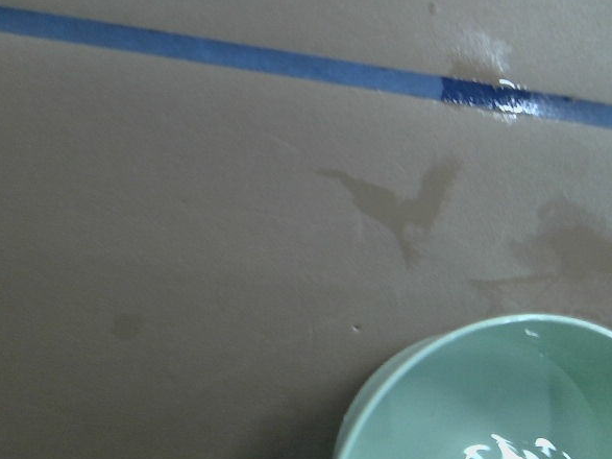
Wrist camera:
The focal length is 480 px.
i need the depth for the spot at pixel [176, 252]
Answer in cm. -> 17.1 centimeters
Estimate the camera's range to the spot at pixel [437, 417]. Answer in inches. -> 6.8 inches
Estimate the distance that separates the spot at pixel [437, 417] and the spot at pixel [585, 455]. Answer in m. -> 0.058 meters
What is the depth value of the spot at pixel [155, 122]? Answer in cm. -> 17.4 centimeters
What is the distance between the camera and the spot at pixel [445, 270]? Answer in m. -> 0.182 meters
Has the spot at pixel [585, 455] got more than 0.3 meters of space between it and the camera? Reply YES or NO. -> NO
